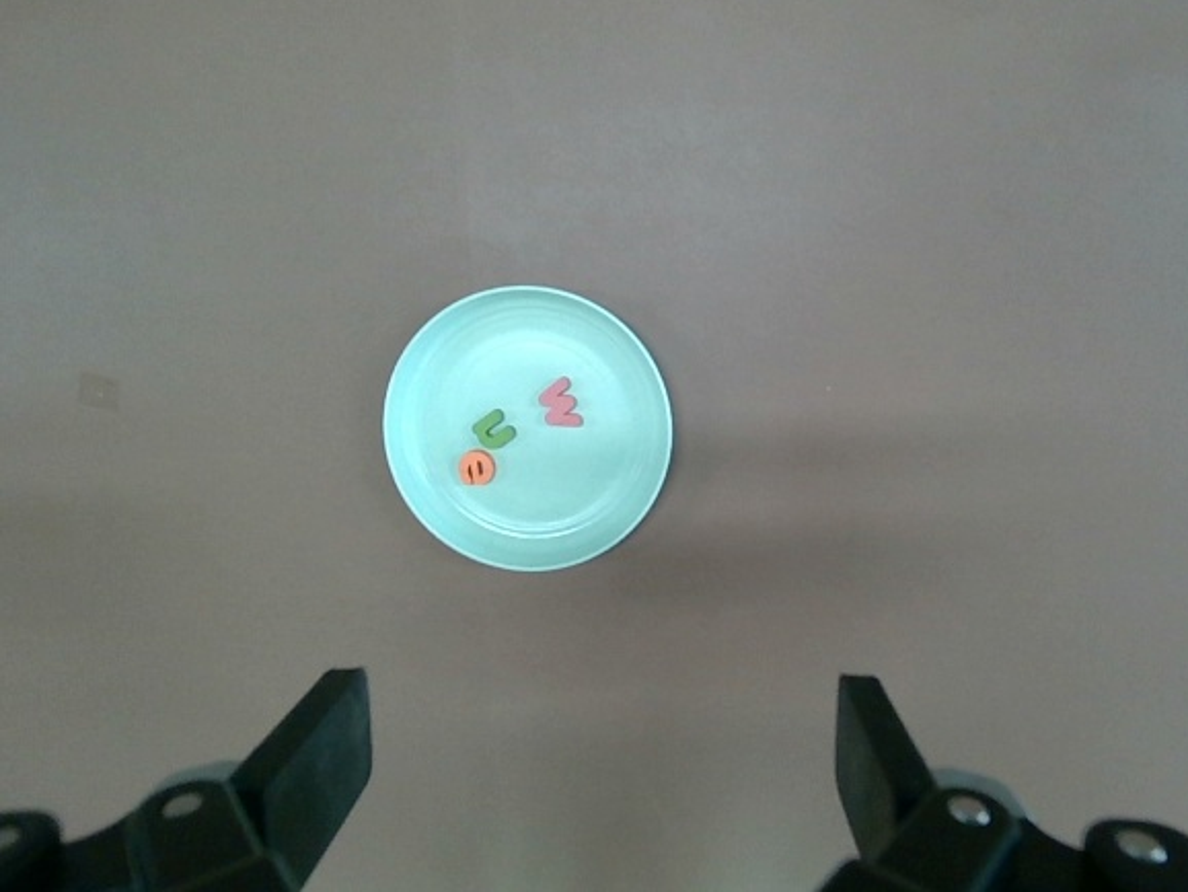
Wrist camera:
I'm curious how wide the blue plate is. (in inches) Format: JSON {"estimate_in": 7.8}
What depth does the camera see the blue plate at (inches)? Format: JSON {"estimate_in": 22.1}
